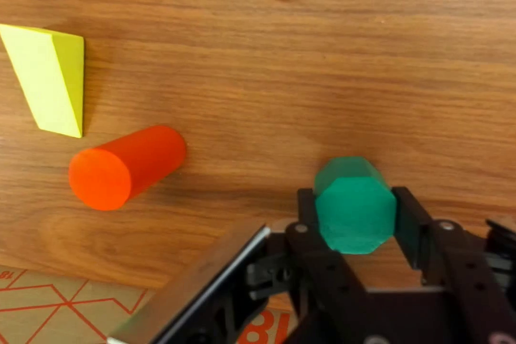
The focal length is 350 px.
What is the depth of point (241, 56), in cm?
20.6
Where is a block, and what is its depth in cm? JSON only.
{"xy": [355, 217], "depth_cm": 16.2}
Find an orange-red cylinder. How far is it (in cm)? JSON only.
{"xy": [128, 167], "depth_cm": 16.4}
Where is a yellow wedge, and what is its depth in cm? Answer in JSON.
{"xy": [47, 79], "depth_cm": 20.3}
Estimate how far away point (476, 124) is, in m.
0.20
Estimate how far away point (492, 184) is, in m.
0.21
